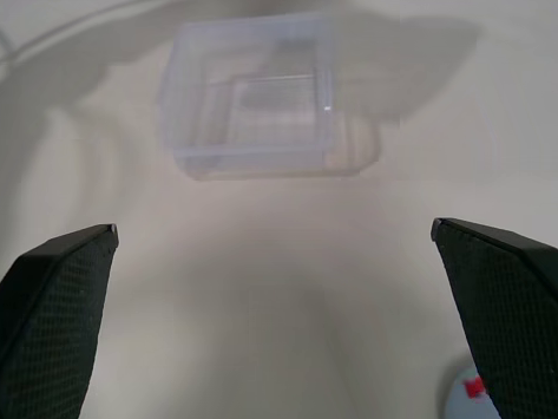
Of the spot at pixel column 354, row 105 and the spot at pixel column 505, row 300, the more distant from the viewpoint is the spot at pixel column 354, row 105.
Between the spot at pixel column 354, row 105 and the spot at pixel column 498, row 246, the distance is 10.0 inches.
Along the camera's viewing axis, the spot at pixel column 498, row 246 is 3.3 inches out.
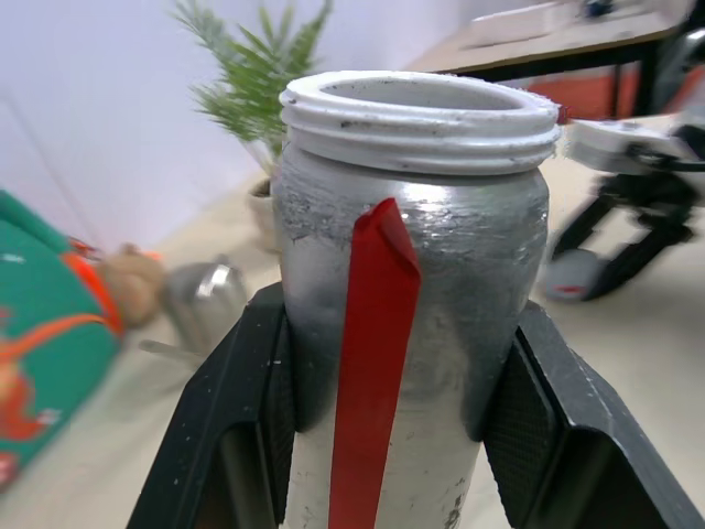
Of the spot at pixel column 357, row 412 and the spot at pixel column 29, row 324, the more distant from the viewpoint is the spot at pixel column 29, row 324.
Between the spot at pixel column 528, row 172 and the spot at pixel column 238, row 107, the distance is 18.0 inches.
Along the camera's viewing axis, the spot at pixel column 328, row 215 is 2.4 inches out.
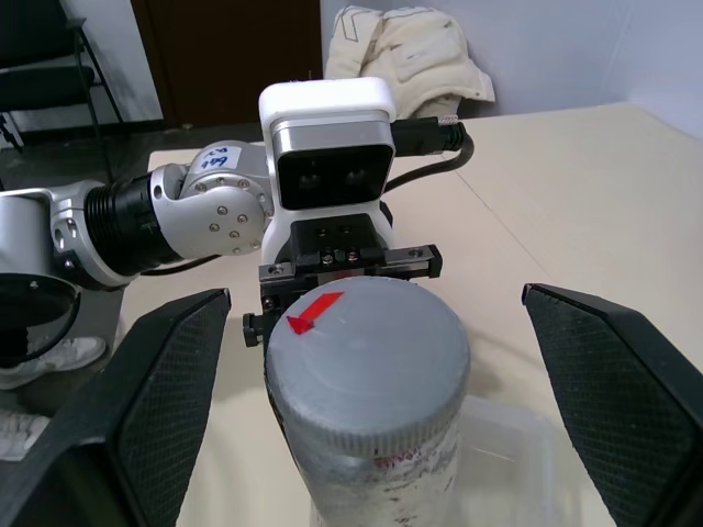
Of the spot at pixel column 108, row 253 and the spot at pixel column 586, row 384, the more distant from the viewpoint is the spot at pixel column 108, row 253.
Between the spot at pixel column 108, row 253 and the spot at pixel column 337, row 304, the distance is 8.1 inches.
Along the camera's viewing axis, the spot at pixel column 623, row 19 is 30.5 inches out.
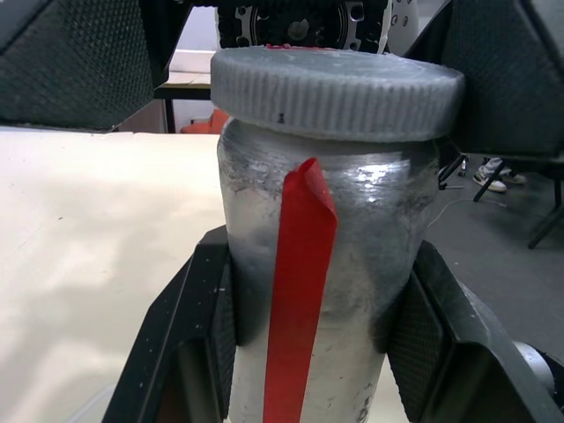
Of the spot at pixel column 26, row 297 and the spot at pixel column 334, row 399, the more distant from the viewpoint is the spot at pixel column 26, row 297.
Between the spot at pixel column 334, row 399 and the spot at pixel column 335, row 361, the distance is 0.5 inches.
Along the camera's viewing axis, the spot at pixel column 414, row 352 is 2.7 inches out.
